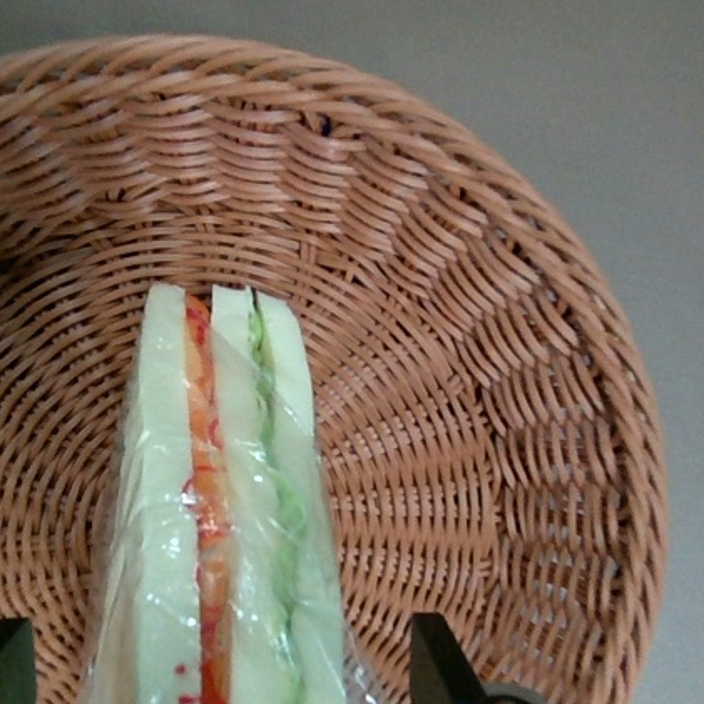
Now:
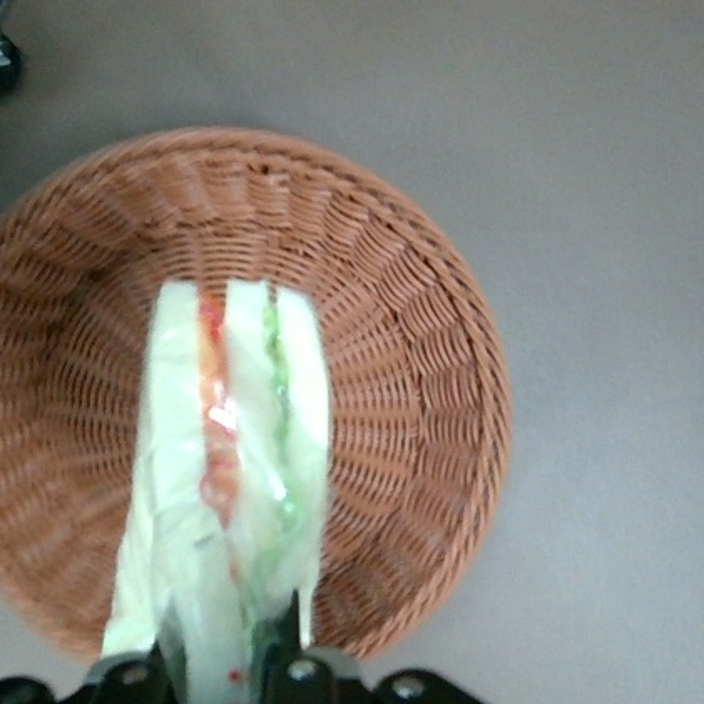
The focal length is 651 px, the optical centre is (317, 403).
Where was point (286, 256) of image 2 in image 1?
[325, 279]
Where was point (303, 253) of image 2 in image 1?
[352, 277]
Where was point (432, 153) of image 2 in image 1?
[552, 156]
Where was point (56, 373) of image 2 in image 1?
out of view
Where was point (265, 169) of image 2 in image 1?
[326, 126]
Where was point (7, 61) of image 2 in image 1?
out of view
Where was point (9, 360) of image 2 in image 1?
out of view
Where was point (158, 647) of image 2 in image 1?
on the gripper
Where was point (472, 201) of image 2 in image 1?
[600, 234]
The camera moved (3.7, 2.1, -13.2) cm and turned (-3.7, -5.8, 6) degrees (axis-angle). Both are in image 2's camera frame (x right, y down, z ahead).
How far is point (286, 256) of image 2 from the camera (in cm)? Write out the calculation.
Same point in image 1: (325, 279)
Lens distortion: small
Corrected for the turn = (325, 279) rotated by (3.7, 5.8, -6) degrees = (376, 230)
Disparity in x = 376 - 286 = 90 px
Pixels from centre = 376 - 317 = 59 px
Depth = (focal length * move right - pixels from centre * move ahead) / disparity = (651 * 3.7 - 59 * (-13.2)) / 90 = (2408.7 - (-778.8)) / 90 = 3187.5 / 90 = 35.4 cm
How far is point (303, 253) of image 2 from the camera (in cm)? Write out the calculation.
Same point in image 1: (352, 277)
Lens distortion: small
Corrected for the turn = (352, 277) rotated by (3.7, 5.8, -6) degrees = (404, 225)
Disparity in x = 404 - 303 = 101 px
Pixels from centre = 404 - 317 = 87 px
Depth = (focal length * move right - pixels from centre * move ahead) / disparity = (651 * 3.7 - 87 * (-13.2)) / 101 = (2408.7 - (-1148.4)) / 101 = 3557.1 / 101 = 35.2 cm
